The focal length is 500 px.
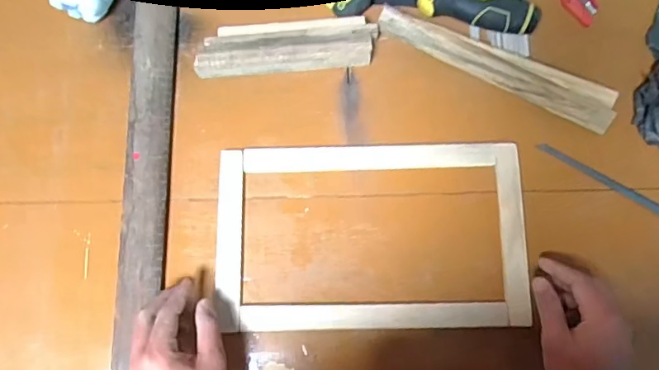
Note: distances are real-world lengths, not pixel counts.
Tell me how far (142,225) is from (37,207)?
0.457 ft

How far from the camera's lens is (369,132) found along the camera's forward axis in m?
0.597

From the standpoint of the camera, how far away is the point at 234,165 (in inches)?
22.87

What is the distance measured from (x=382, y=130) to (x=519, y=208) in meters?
0.181

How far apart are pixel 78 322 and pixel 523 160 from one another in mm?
552

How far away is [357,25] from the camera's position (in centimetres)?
58.9

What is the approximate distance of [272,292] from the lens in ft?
1.846

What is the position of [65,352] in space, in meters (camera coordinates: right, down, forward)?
(-0.294, 0.187, 0.554)

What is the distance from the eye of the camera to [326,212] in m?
0.580

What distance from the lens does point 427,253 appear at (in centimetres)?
56.8

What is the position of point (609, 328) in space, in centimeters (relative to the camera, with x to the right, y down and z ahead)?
(26.7, 13.6, 47.2)

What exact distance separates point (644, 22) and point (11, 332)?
0.827m

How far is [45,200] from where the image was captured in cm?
59.0

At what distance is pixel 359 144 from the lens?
593 mm

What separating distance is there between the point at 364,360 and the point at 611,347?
244 millimetres

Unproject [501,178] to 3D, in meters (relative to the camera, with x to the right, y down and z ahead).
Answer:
(0.199, -0.007, 0.575)

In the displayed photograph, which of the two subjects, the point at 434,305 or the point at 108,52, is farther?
the point at 108,52

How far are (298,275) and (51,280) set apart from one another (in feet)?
0.936

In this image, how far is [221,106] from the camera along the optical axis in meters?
0.604
